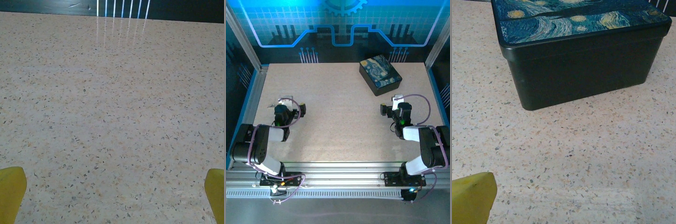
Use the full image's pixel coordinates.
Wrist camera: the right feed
> Please check if the fingers are aligned to the box at (578, 51) within 1 inch. Answer yes or no.
No
> What is the depth gap between the gripper fingertips and the box at (578, 51), along the approach direction only?
~4.5 inches
